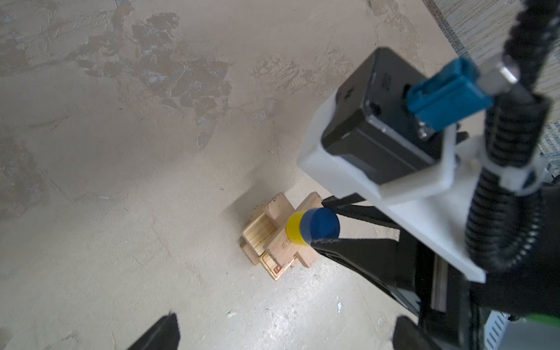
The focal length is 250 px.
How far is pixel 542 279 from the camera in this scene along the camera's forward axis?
99 millimetres

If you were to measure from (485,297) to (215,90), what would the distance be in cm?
31.2

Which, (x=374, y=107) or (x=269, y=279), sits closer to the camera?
(x=374, y=107)

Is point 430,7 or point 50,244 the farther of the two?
point 430,7

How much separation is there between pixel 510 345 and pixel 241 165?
509 mm

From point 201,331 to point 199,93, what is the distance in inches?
9.97

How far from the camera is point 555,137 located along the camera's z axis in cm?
50.1

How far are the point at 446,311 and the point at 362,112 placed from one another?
9.0cm

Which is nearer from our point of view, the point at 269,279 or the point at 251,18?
the point at 269,279

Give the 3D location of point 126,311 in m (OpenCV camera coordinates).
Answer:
(-0.150, 0.124, 0.253)

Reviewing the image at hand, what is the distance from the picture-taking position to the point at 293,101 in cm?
35.4

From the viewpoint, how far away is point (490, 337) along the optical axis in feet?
1.296

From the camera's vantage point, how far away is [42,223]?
0.798 ft

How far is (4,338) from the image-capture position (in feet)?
0.733

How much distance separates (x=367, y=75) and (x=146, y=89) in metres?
0.290

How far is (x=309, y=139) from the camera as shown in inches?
3.92

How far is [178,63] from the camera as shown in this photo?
310mm

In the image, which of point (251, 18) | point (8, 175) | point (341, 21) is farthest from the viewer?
point (341, 21)

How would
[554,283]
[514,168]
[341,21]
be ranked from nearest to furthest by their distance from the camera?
1. [514,168]
2. [554,283]
3. [341,21]

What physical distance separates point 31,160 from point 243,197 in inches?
8.26

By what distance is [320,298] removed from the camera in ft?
1.045

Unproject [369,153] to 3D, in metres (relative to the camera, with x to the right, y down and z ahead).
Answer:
(0.030, -0.007, 0.081)

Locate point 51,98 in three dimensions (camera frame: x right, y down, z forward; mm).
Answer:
(-237, -75, 261)
